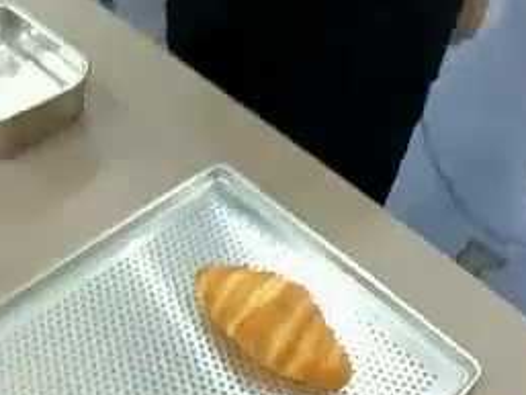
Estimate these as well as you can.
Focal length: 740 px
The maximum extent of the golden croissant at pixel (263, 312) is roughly 13.8 cm.
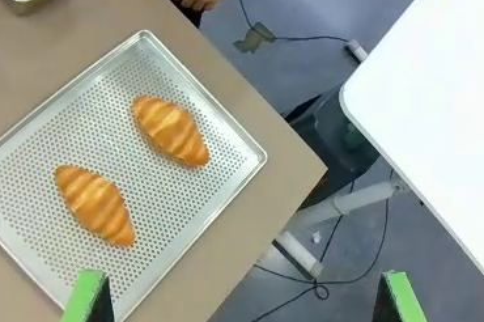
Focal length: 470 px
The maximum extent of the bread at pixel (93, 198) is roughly 12.6 cm.
